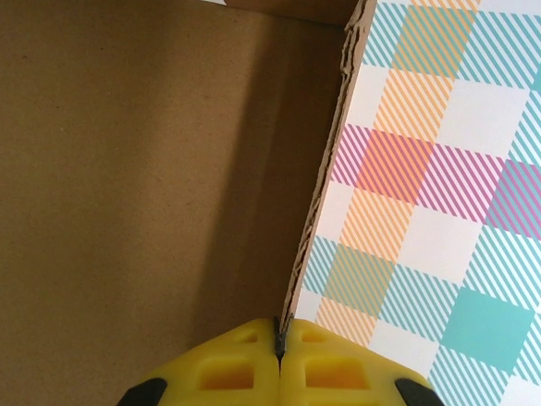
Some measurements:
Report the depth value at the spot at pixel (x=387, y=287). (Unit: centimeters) 52.4
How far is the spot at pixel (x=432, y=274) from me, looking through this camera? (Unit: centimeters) 49.9
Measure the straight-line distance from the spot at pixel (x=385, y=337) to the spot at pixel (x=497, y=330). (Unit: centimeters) 14.5
